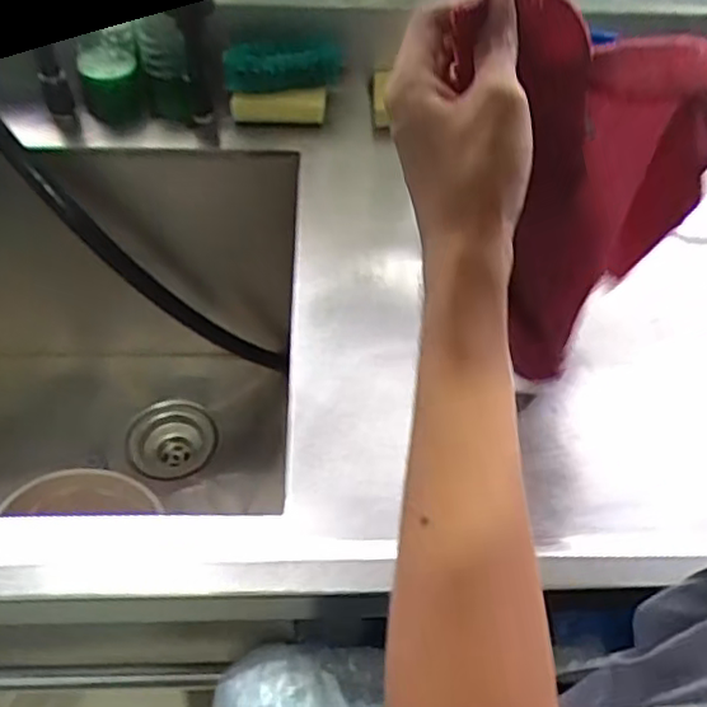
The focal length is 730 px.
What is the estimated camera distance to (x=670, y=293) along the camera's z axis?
0.647m

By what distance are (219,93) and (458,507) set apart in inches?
24.58

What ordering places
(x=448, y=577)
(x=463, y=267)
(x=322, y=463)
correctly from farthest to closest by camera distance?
1. (x=322, y=463)
2. (x=463, y=267)
3. (x=448, y=577)

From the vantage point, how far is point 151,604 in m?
0.482

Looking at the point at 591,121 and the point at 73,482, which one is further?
the point at 73,482

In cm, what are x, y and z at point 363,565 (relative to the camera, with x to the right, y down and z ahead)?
(0.6, 14.4, 49.8)

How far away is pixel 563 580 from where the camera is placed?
494mm

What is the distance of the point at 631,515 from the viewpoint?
53.0 cm

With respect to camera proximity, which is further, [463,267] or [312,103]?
[312,103]

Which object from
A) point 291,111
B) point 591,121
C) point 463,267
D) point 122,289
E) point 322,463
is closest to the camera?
point 463,267

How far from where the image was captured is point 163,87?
775 mm

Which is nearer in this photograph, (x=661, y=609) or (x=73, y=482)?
(x=661, y=609)

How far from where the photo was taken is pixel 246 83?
76.3cm

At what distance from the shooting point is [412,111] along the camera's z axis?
31.7 cm

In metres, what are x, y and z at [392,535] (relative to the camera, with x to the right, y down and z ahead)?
(0.027, 0.127, 0.510)

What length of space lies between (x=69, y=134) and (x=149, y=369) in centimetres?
34.5

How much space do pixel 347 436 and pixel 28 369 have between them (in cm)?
65.0

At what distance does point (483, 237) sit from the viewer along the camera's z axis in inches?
11.96

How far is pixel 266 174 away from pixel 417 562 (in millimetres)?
597

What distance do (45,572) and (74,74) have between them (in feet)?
1.755

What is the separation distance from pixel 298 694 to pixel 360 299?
38.0 cm

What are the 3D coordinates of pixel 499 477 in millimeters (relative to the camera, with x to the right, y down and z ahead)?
(57, 49, 287)

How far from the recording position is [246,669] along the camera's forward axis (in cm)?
71.4
